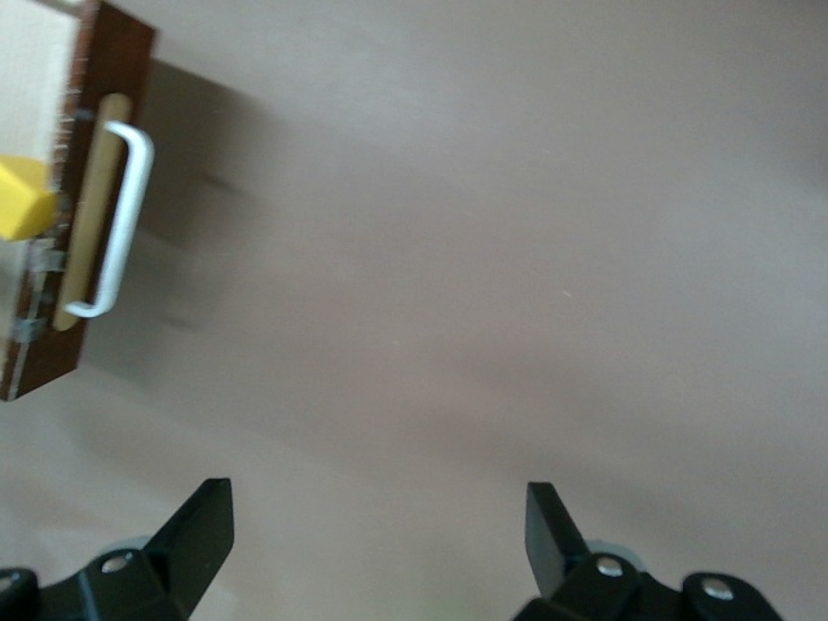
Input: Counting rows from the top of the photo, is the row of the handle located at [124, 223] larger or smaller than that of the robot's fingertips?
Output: Smaller
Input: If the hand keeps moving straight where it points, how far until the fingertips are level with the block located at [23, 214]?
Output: Approx. 24.1 cm
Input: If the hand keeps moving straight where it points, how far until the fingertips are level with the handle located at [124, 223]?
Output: Approx. 25.9 cm
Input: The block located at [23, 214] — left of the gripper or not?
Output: Yep
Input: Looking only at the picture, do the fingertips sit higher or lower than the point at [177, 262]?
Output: Lower
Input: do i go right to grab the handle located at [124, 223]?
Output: Nope
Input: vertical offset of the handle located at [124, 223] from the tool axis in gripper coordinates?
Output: Up: 10.4 cm
